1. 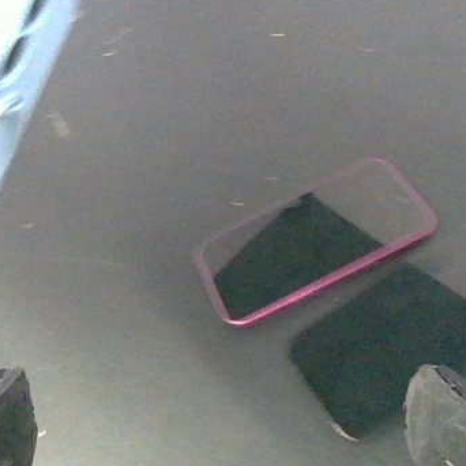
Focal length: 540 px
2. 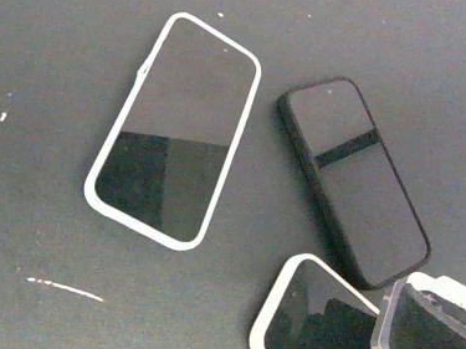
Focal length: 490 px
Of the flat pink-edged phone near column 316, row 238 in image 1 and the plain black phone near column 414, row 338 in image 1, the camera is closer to the plain black phone.
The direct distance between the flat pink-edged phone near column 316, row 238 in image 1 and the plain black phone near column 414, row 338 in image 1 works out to 8.9cm.
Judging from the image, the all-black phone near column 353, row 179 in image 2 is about 15.0cm long.
